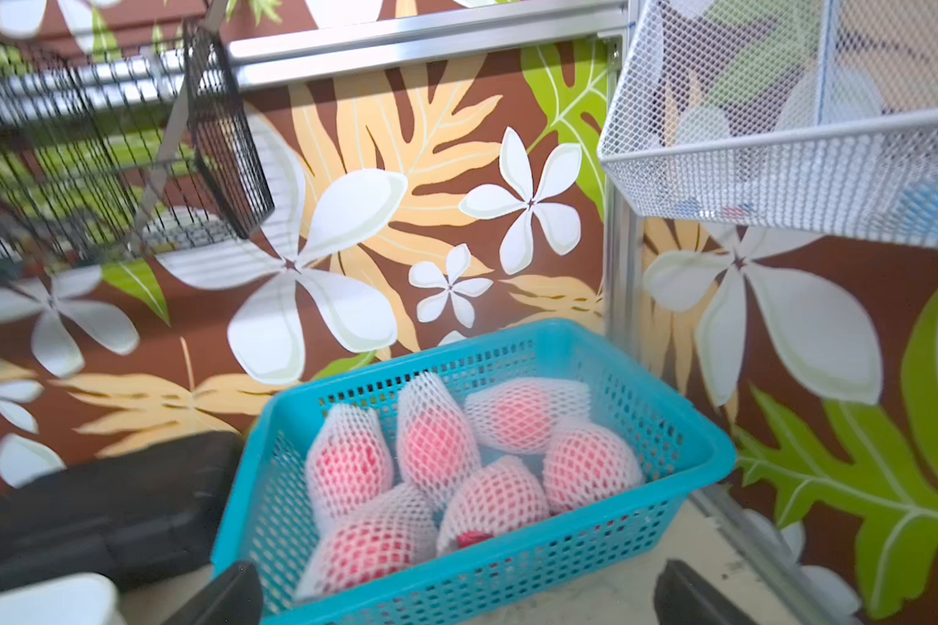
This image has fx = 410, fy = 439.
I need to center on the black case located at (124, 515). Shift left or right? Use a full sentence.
In this image, the black case located at (124, 515) sits on the gripper's left.

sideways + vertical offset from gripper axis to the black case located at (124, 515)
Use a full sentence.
To center the black case located at (124, 515) on the tool axis, the gripper moves 0.297 meters to the left and 0.196 meters down.

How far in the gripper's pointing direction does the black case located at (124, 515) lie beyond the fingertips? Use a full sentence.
Along the gripper's pointing direction, the black case located at (124, 515) lies ahead of the fingertips by 0.200 meters.

